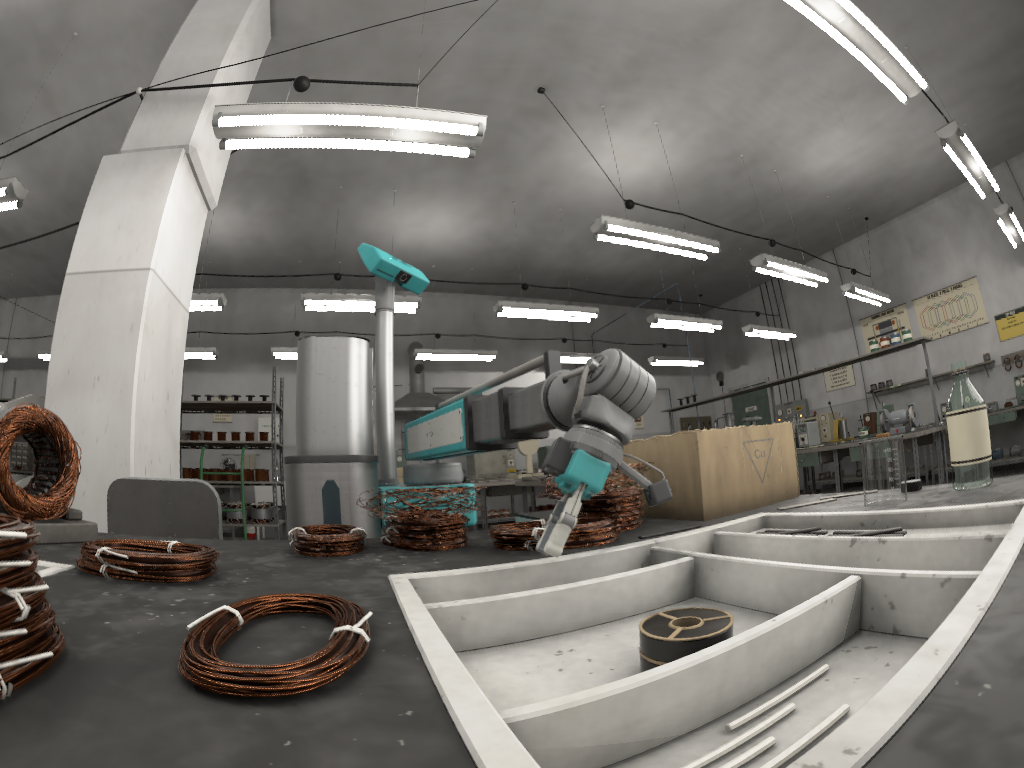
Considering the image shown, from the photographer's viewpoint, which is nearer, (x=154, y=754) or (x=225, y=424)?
(x=154, y=754)

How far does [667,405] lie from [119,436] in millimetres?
8876

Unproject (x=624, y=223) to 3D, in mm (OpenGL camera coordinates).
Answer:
(836, 1192, -3246)

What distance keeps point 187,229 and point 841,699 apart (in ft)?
8.580

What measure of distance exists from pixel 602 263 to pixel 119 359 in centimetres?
662.8

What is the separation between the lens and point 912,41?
2.135m

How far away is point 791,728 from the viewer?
174mm

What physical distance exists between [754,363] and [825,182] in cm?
437.2

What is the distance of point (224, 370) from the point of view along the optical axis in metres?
6.295

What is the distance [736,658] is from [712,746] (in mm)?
56

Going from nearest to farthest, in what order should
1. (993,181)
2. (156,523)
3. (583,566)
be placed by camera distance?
1. (583,566)
2. (156,523)
3. (993,181)

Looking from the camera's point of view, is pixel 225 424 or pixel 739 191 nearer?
pixel 739 191

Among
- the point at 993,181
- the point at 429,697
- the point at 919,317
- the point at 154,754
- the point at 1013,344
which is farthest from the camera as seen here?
the point at 919,317

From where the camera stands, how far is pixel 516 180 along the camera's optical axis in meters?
4.763

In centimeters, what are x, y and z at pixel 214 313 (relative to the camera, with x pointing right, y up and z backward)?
(-479.7, 113.7, -638.2)

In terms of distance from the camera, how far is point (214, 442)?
3334 millimetres

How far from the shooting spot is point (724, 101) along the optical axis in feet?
11.285

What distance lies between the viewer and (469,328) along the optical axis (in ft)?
25.658

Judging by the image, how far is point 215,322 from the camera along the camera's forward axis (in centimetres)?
636.6

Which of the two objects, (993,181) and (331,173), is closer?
(993,181)

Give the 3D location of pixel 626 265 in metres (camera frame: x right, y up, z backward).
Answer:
(1.832, 1.896, -7.122)

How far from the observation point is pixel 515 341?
8060mm

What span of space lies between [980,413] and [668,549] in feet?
1.620
